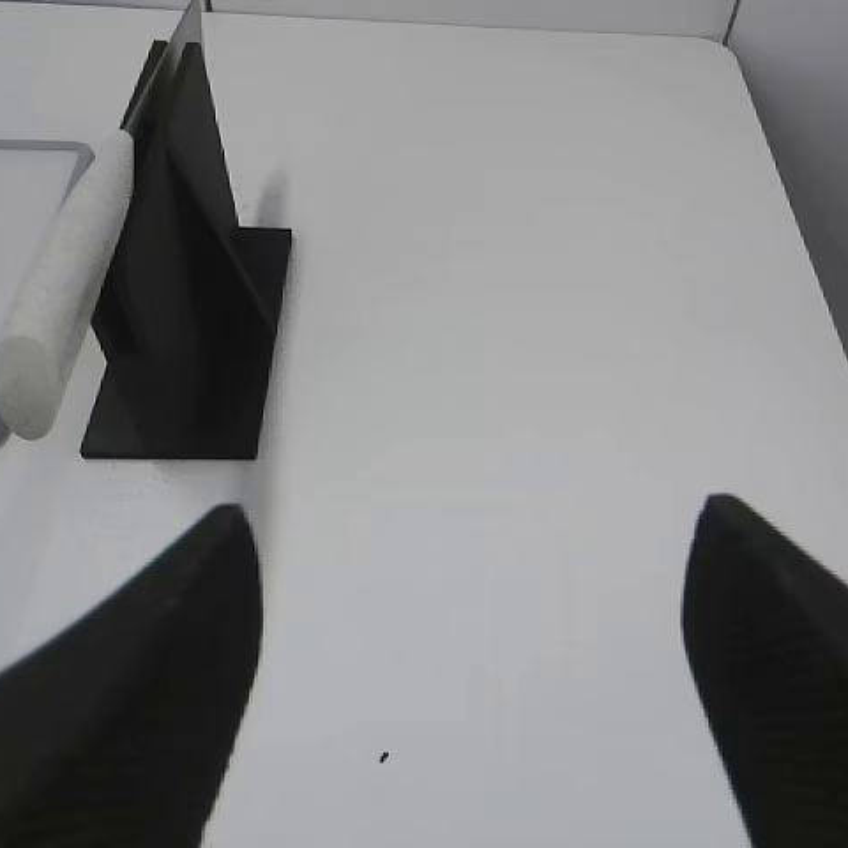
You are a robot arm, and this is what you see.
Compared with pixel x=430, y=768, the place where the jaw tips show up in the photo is higher.
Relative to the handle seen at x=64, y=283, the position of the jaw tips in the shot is lower.
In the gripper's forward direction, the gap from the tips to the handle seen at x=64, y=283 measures 16.0 cm.
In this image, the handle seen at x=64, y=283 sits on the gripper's left.
